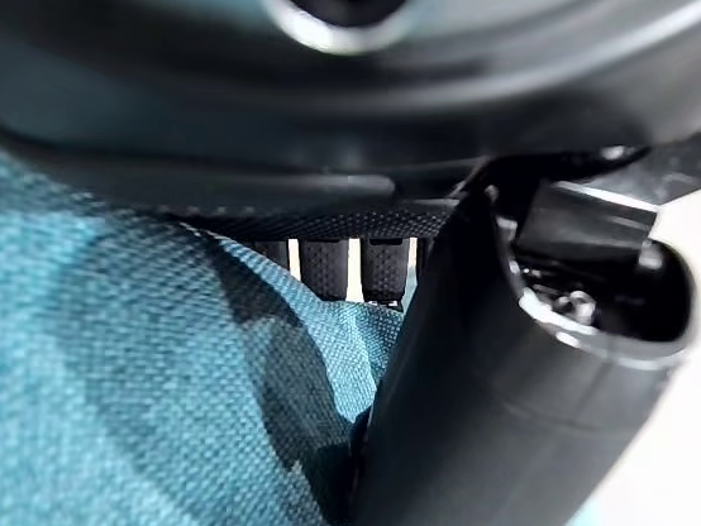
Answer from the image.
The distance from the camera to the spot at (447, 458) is 61 mm.
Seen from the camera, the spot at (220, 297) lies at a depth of 75 mm.
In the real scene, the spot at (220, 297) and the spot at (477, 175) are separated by 52 mm, point to point.
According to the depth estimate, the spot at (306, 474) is 75 mm from the camera.
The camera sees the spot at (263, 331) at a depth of 77 mm.
